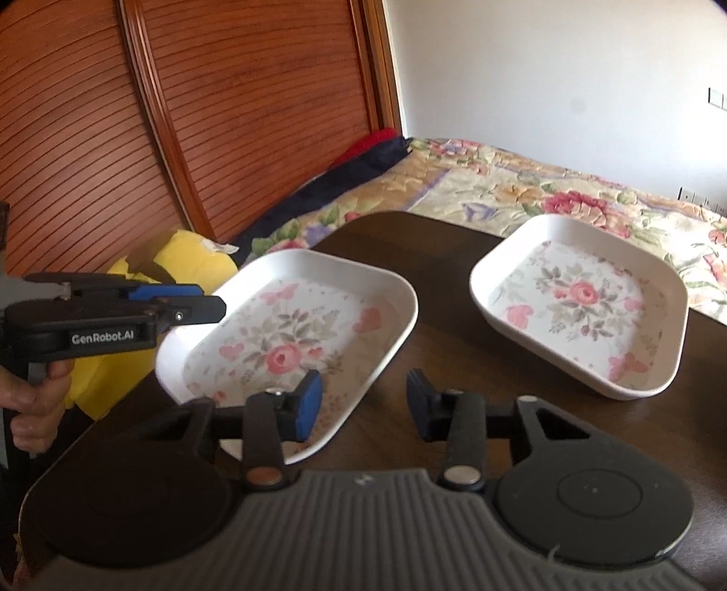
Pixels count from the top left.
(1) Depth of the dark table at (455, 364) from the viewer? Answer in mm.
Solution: 186 mm.
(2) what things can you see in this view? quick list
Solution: two floral dishes, dark table, floral fabric, handheld gripper, hand, yellow item
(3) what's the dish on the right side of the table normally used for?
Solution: serving or holding food
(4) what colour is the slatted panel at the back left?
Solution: The slatted panel is reddish brown.
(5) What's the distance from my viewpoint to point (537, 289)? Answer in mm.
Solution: 215 mm.
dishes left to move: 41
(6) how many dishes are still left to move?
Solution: There are 41 dishes left to move.
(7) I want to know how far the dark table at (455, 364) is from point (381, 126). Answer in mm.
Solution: 1070 mm.
